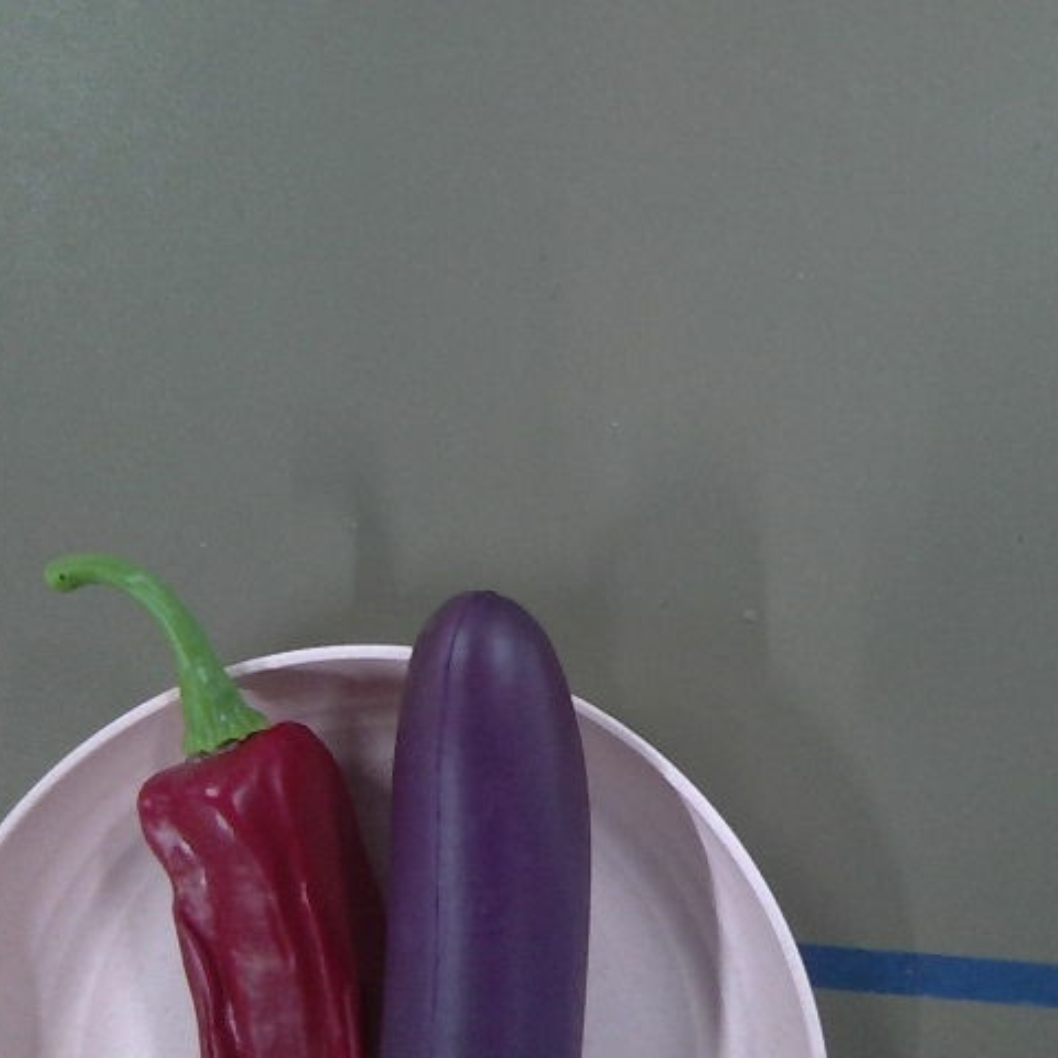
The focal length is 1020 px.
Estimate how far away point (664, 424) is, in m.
0.255
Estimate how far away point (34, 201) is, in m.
0.265
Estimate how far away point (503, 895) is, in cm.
18.9
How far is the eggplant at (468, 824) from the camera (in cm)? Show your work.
True size ≈ 3.9 cm
Edge pixels: (391, 822), (589, 829)
Apparent size = √((589 - 391)² + (829 - 822)²) = 198 px
Depth = focal length · true size / apparent size = 1020 · 3.9 / 198 = 20.1 cm
